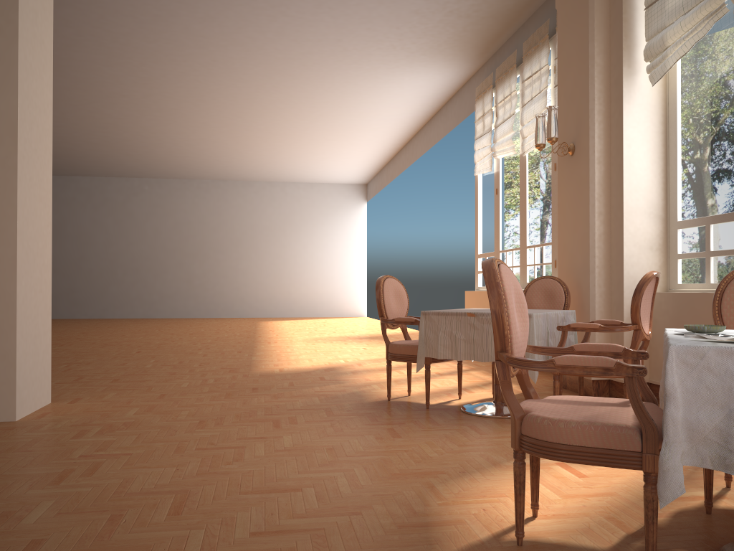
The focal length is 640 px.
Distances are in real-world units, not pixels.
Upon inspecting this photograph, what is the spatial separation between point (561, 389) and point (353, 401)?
1618 millimetres

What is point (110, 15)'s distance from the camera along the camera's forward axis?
7382 millimetres

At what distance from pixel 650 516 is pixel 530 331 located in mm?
2040

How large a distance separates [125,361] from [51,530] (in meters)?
5.31

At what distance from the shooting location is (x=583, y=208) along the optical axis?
495 cm

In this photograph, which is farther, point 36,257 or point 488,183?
point 488,183

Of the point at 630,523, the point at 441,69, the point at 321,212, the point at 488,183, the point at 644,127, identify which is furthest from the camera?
the point at 321,212

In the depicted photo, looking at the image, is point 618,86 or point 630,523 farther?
point 618,86

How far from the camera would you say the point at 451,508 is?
2.38m

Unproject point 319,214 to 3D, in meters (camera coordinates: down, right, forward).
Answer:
(-2.03, -1.42, 18.93)

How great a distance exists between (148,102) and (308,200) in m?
8.34

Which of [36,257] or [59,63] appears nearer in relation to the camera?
[36,257]

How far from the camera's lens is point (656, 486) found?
1.78 meters

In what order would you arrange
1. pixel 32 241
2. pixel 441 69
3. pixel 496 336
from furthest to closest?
pixel 441 69 > pixel 32 241 > pixel 496 336

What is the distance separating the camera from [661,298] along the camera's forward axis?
4547mm

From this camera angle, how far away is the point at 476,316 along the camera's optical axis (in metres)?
3.98

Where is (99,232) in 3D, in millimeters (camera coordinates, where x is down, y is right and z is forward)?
(-1423, -7538, 17945)

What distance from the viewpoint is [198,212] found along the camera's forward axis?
18384mm

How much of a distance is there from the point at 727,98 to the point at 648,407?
9.71 feet

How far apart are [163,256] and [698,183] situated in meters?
16.0

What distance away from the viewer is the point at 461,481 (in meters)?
2.72

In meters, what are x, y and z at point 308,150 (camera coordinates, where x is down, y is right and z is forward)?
(-3.03, -1.33, 14.52)

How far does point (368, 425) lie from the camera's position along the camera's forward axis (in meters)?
3.82
